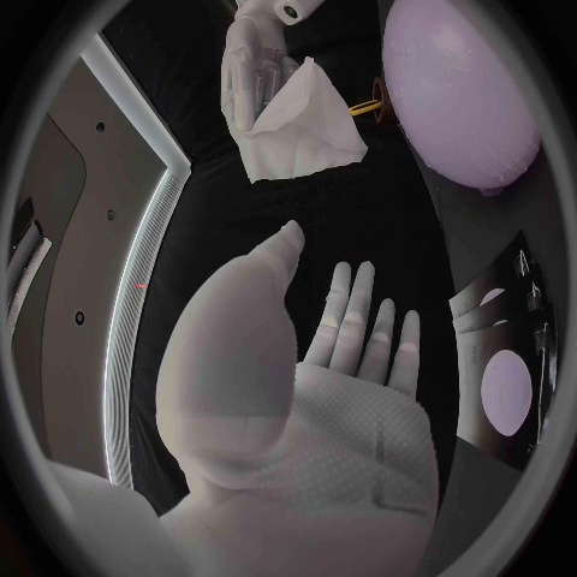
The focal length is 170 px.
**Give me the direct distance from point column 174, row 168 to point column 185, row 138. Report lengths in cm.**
24.5 centimeters

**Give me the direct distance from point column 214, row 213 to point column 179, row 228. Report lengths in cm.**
38.4 centimeters

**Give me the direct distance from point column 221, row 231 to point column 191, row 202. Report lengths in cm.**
55.1 centimeters

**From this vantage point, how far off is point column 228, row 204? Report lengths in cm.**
86.8 centimeters

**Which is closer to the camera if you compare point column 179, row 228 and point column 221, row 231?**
point column 221, row 231

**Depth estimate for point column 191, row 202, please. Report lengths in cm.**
106.9 centimeters

